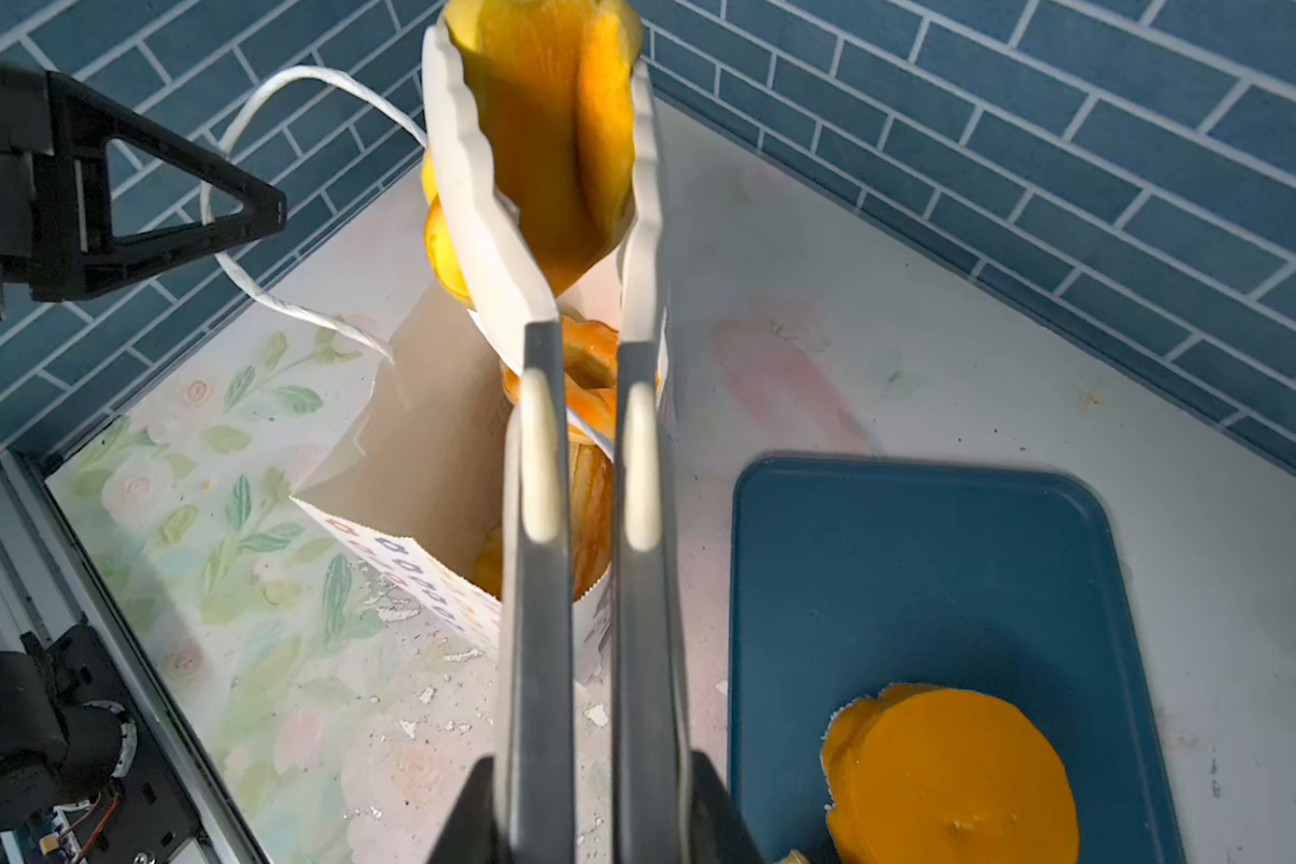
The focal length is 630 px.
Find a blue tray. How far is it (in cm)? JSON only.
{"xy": [907, 573], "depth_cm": 47.9}
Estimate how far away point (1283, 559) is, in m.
0.46
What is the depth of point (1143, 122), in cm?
42.4
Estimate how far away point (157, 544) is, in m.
0.57
